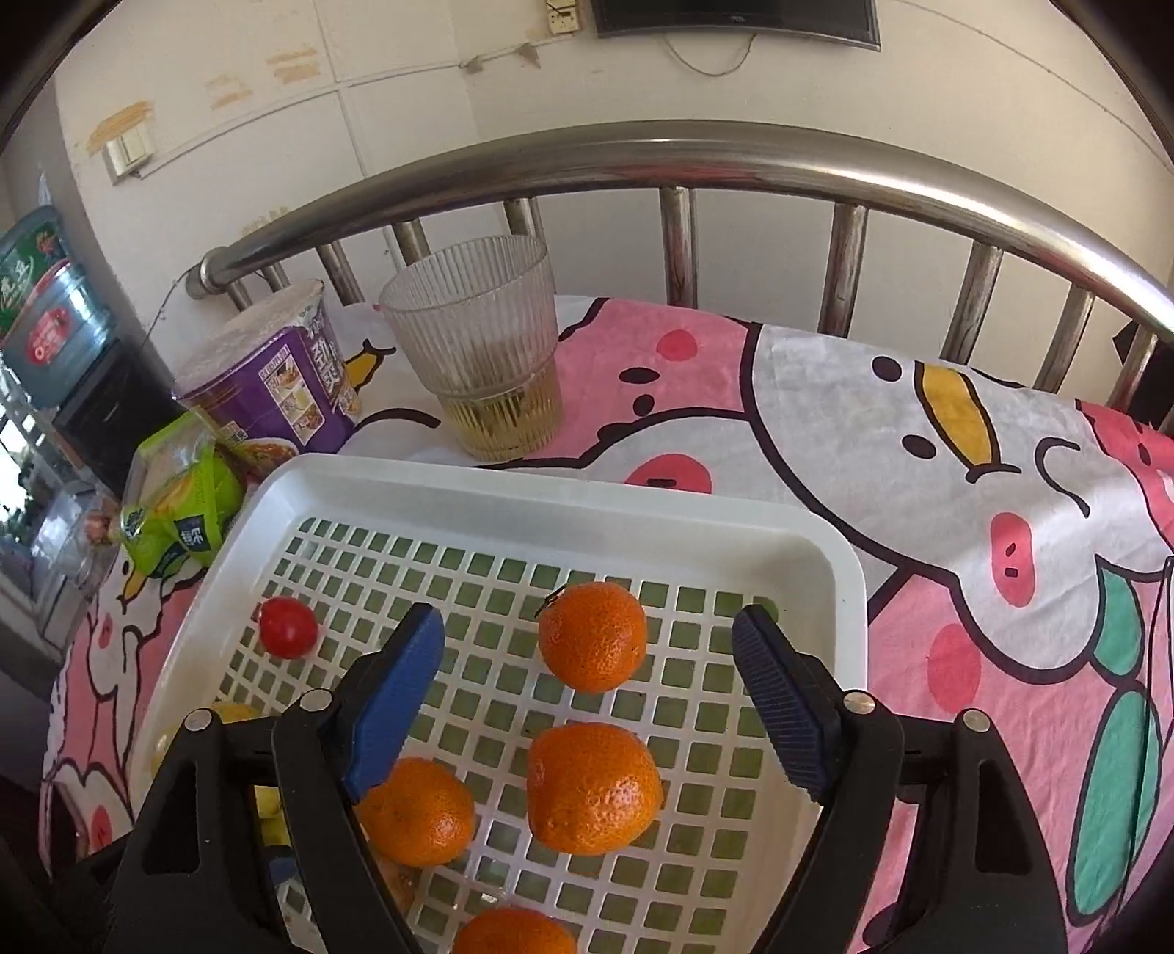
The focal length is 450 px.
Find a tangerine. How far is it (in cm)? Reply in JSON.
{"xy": [593, 637], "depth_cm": 13.9}
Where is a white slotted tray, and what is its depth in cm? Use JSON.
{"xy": [514, 489], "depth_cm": 19.2}
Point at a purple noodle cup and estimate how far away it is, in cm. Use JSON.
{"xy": [276, 375], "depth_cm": 22.1}
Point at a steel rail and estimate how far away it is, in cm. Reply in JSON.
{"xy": [661, 158], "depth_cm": 26.8}
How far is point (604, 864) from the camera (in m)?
0.116
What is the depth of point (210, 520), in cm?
21.7
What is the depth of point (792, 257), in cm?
112.5
